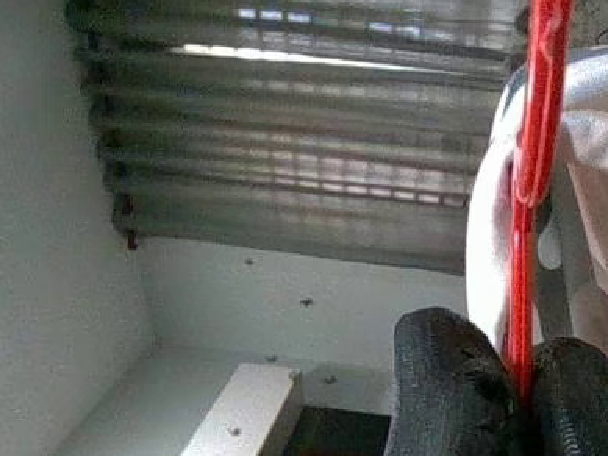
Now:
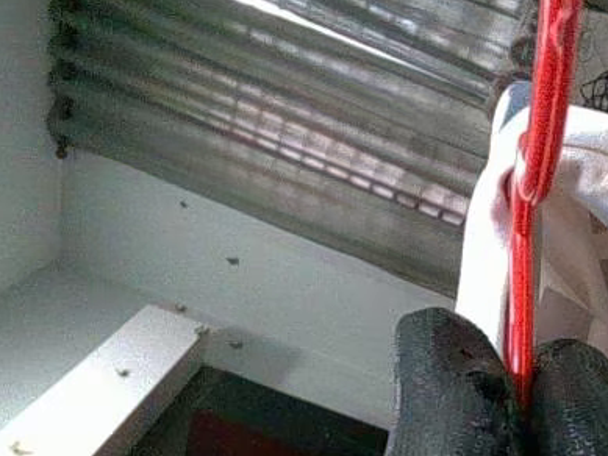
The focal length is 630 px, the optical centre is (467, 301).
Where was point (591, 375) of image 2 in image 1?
on the gripper
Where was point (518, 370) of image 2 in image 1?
on the gripper
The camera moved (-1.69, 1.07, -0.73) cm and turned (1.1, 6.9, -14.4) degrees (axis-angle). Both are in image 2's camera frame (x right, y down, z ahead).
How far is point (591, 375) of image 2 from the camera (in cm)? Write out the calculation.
In image 1: it moves with the camera, so can't triangulate
Depth by eye ~ 8.1 cm
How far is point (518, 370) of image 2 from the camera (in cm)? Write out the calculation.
In image 1: it moves with the camera, so can't triangulate
Depth by eye ~ 8.7 cm
